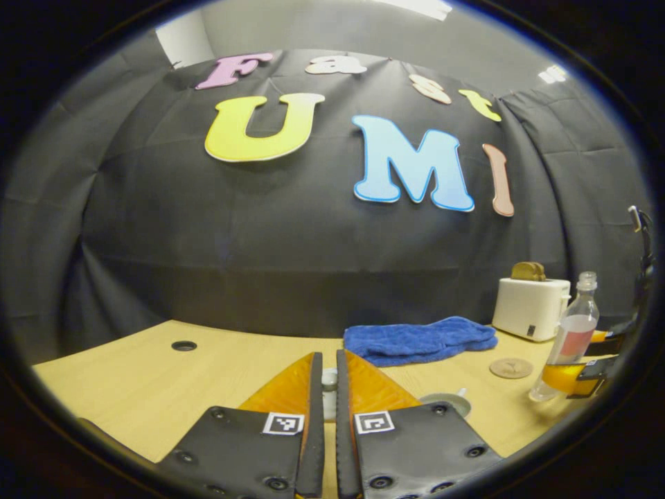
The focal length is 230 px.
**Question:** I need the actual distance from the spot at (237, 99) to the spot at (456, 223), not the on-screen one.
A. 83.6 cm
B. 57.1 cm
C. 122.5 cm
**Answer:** A. 83.6 cm

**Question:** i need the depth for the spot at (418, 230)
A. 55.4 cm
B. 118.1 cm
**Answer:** A. 55.4 cm

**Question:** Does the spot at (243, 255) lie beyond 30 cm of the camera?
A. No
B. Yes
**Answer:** B. Yes

